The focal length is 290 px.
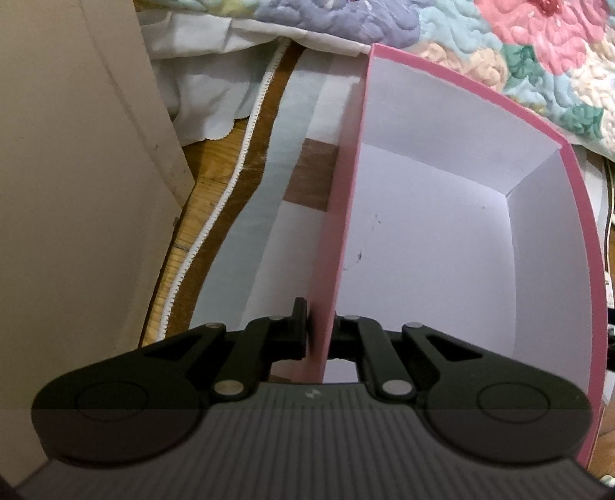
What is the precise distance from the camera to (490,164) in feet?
0.760

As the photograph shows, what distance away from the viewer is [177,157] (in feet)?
0.652

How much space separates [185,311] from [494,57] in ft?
1.082

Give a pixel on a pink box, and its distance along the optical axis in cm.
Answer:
[454,230], 23.5 cm

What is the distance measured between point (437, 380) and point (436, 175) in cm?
23.3

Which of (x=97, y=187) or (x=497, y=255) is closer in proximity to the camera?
(x=97, y=187)

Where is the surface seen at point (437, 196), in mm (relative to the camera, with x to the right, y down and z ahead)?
(119, -42, 245)

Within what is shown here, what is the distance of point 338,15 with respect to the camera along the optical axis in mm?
147

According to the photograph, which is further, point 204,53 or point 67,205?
point 204,53

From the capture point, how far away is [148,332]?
19.4 cm

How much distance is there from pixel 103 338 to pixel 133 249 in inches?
2.46

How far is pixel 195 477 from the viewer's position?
0.032m

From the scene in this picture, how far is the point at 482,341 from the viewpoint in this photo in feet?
0.676

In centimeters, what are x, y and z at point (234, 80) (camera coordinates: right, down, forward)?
(-6.1, -13.7, 21.6)

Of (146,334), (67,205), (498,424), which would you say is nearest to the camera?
(498,424)

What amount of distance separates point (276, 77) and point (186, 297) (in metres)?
0.196

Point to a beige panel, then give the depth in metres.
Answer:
(77, 192), 0.105 metres

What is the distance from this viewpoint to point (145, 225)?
0.579 feet

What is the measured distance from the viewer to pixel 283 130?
0.250 m
